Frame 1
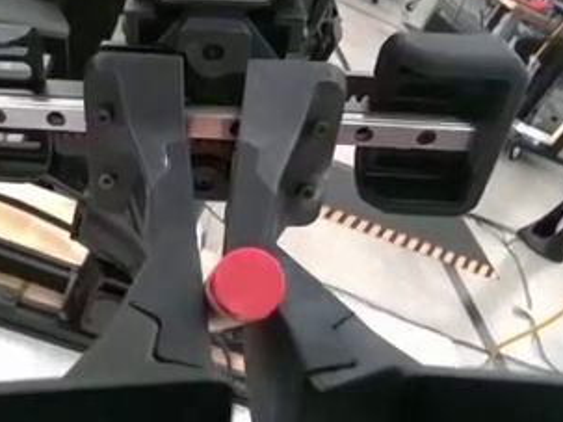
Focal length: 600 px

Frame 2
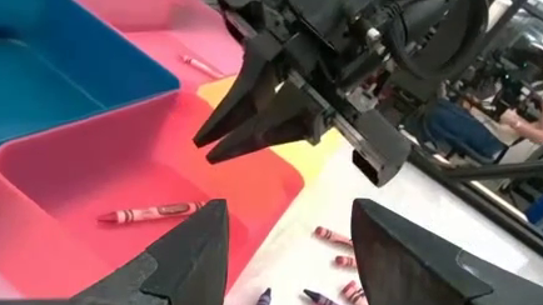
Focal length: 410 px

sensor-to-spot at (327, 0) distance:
246 mm
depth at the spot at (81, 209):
271 mm
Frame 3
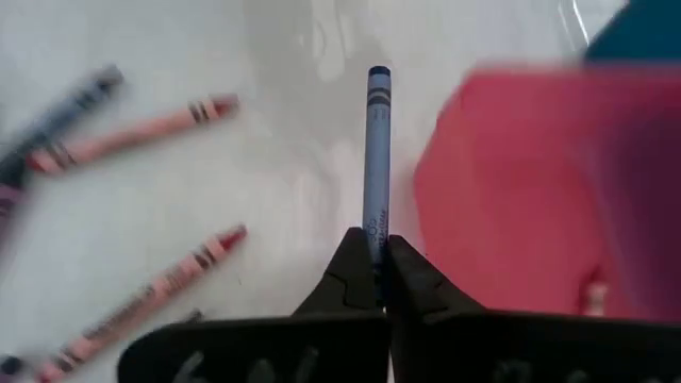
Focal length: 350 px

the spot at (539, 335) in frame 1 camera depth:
2776 mm
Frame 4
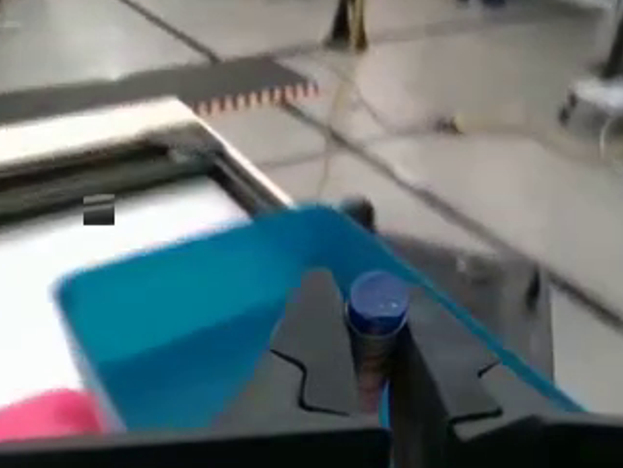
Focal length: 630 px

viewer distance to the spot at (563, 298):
1891 mm
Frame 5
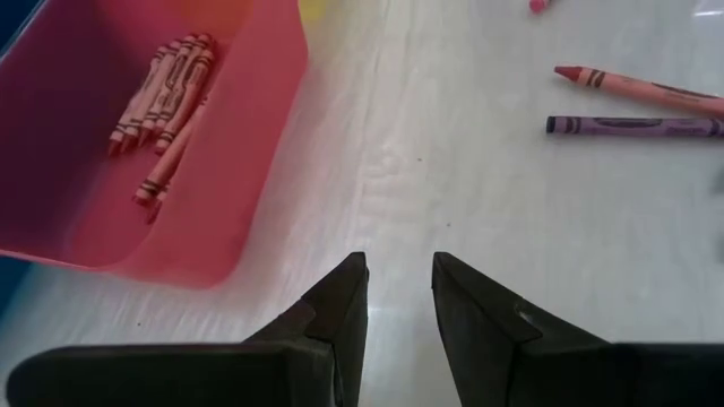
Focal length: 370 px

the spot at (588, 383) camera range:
42 mm
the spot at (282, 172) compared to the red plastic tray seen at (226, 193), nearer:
The red plastic tray seen at (226, 193)
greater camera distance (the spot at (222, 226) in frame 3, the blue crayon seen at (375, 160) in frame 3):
The spot at (222, 226) in frame 3
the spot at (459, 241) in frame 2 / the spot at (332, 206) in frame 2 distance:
242 mm
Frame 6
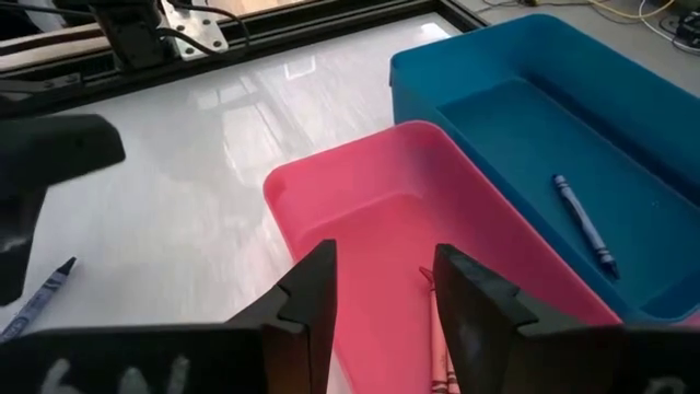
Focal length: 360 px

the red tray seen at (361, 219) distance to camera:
283 mm
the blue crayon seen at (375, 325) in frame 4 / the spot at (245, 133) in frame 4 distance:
2538 mm
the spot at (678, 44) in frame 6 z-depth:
2011 mm
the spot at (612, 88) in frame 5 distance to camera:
190 mm
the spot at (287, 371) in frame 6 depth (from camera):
47 mm
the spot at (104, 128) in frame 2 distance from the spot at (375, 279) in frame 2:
221 mm
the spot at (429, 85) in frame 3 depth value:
202 mm
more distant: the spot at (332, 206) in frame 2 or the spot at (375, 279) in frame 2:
The spot at (332, 206) in frame 2
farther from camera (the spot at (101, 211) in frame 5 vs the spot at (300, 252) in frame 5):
The spot at (101, 211) in frame 5
